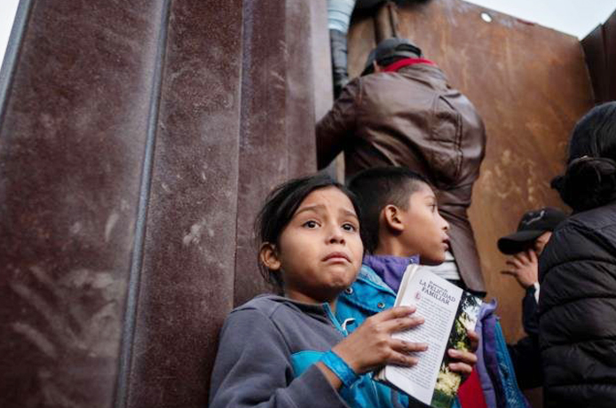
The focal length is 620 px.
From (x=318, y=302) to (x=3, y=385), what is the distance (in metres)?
0.85

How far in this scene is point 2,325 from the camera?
1330mm

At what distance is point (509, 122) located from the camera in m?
4.73

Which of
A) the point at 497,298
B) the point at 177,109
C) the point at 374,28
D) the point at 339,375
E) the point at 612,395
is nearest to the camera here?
the point at 339,375

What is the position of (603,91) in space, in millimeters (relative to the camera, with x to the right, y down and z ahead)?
(2309, -879, 4859)

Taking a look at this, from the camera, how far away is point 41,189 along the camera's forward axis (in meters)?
1.51

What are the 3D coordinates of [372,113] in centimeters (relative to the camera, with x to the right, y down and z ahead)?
(31, -44, 302)

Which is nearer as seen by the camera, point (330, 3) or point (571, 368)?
point (571, 368)

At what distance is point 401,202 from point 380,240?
7.0 inches

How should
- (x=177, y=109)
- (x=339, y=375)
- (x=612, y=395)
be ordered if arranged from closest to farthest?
(x=339, y=375), (x=612, y=395), (x=177, y=109)

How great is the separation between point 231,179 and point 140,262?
0.46m

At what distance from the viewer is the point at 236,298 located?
1.96 m

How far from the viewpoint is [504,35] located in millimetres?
5128

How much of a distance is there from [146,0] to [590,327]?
5.57ft

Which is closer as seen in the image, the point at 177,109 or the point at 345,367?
the point at 345,367

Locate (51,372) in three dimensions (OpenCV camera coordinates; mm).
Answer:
(-563, 372, 1359)

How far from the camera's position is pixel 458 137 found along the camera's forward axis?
3088 mm

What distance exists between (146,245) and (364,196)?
1.14 meters

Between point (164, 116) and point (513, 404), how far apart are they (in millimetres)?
1529

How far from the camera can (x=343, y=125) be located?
3.08 m

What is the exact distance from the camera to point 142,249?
1.66 m

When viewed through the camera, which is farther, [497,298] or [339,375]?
[497,298]

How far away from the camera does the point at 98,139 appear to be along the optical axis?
168cm
